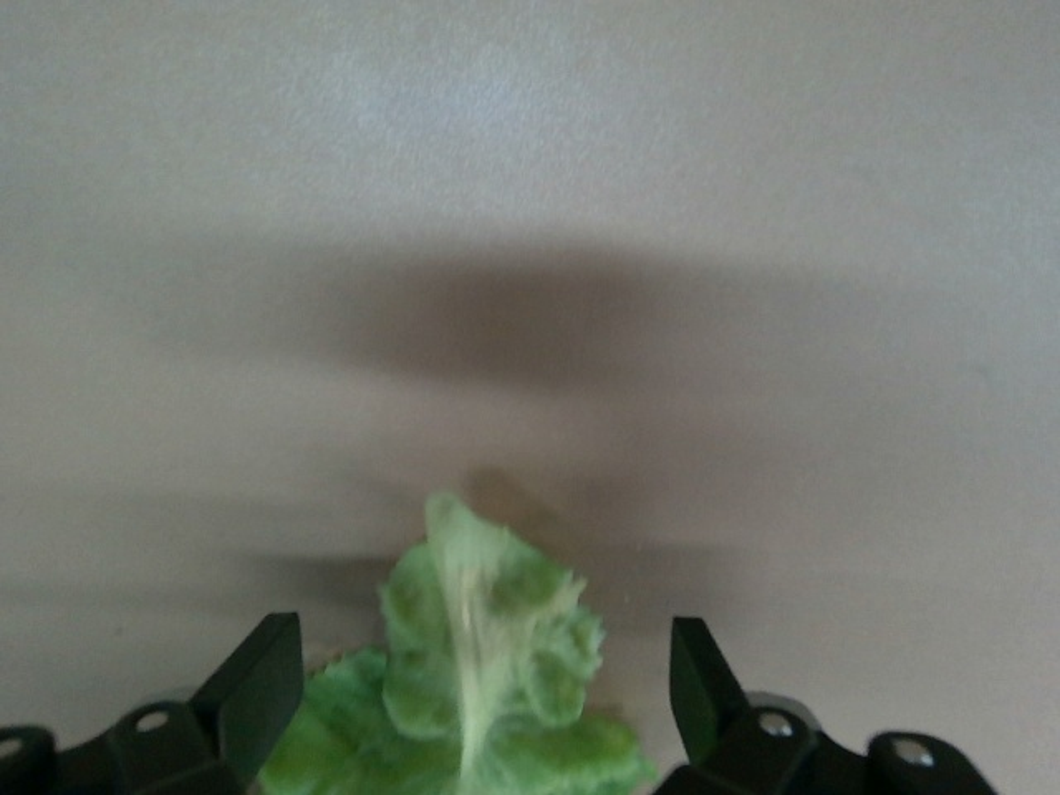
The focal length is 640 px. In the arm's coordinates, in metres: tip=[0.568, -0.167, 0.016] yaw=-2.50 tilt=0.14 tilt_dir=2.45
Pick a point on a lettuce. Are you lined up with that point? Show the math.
Lettuce: pixel (469, 708)
Spot straight below the gripper: (491, 633)
Gap right in the image ≈ -0.006 m
Gap up in the image ≈ -0.020 m
Image right, in the arm's axes = (cos(yaw), sin(yaw)) = (cos(-2.50), sin(-2.50)) = (-0.801, -0.598)
Image up, in the arm's axes = (-sin(yaw), cos(yaw)) = (0.598, -0.801)
Move = gap right * image right + gap up * image up = -0.006 * (-0.801, -0.598) + (-0.020) * (0.598, -0.801) = (-0.007, 0.020) m
Goal = tip + move = (0.568, -0.167) + (-0.007, 0.020) = (0.561, -0.147) m
Length of the move = sqrt((-0.007)^2 + 0.020^2) = 0.021 m
Lined up (within 0.02 m)? 0.021 >= 0.02, so no
